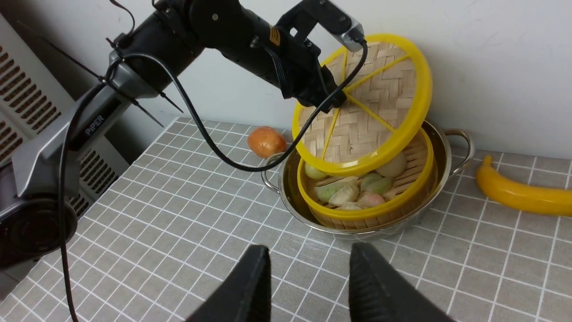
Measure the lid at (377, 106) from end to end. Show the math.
Actual size ≈ 20.9 cm
Endpoints: (334, 175), (416, 47)
Size in pixels = √((416 - 334)² + (175 - 47)²) = 152 px
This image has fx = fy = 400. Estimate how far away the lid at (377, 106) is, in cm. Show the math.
Distance = focal length × actual size / size in pixels = 400 × 20.9 / 152 = 55.0 cm
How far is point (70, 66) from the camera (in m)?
1.181
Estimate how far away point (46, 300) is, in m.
0.748
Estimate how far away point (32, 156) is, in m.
0.380
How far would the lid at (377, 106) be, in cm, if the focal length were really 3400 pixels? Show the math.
Distance = focal length × actual size / size in pixels = 3400 × 20.9 / 152 = 467.5 cm
